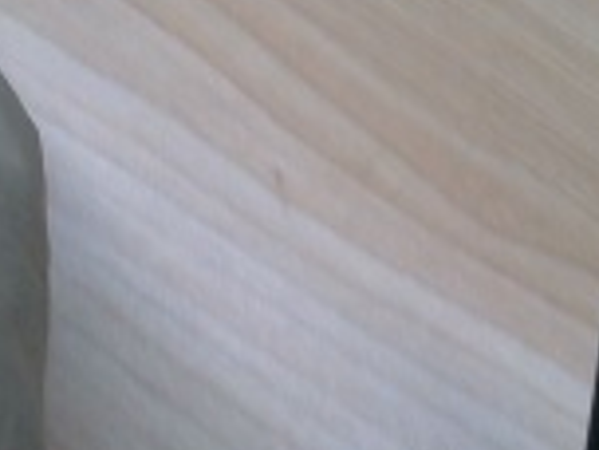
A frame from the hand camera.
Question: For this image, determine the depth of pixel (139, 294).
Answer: Close to 14.2 centimetres.

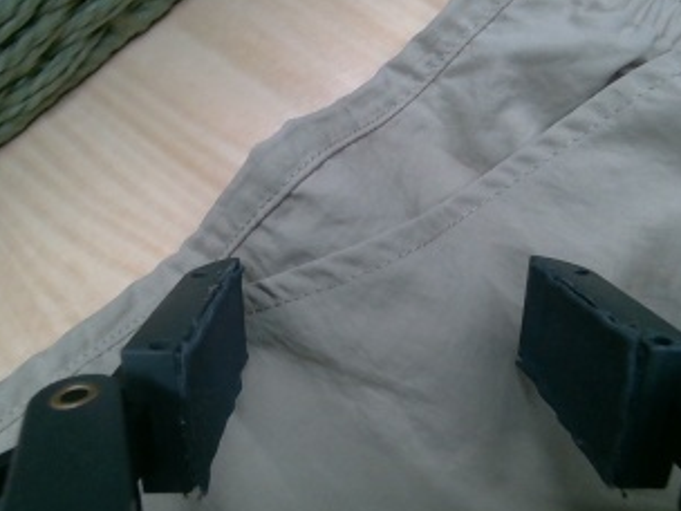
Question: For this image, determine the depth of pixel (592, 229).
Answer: Close to 10.6 centimetres.

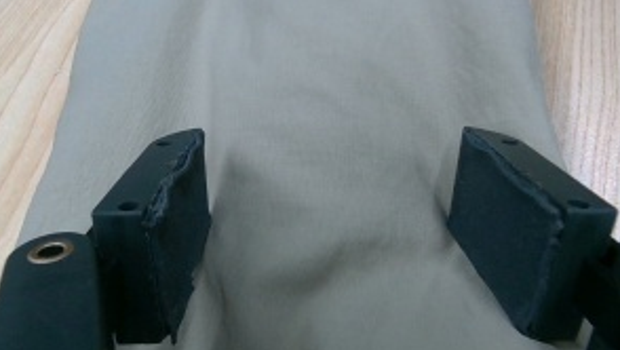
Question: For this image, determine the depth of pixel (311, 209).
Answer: Close to 11.5 centimetres.

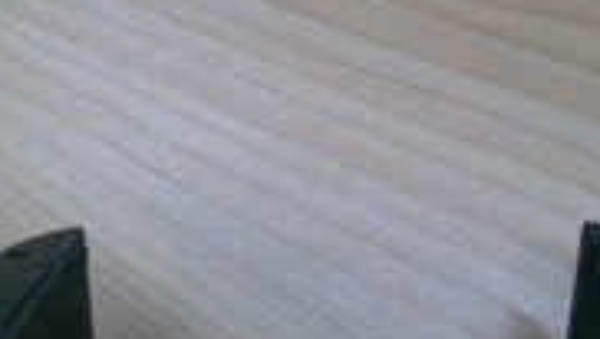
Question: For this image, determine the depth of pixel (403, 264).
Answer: Close to 11.4 centimetres.

